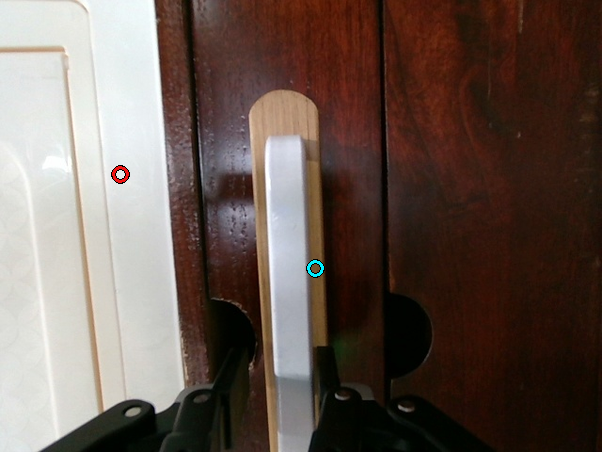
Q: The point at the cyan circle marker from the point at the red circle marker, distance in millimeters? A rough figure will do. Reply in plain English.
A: Best guess: 96 mm.
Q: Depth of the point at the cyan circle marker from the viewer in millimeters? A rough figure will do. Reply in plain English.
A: 157 mm, roughly.
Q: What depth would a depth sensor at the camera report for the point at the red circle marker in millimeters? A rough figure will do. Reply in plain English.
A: The depth is 161 mm.
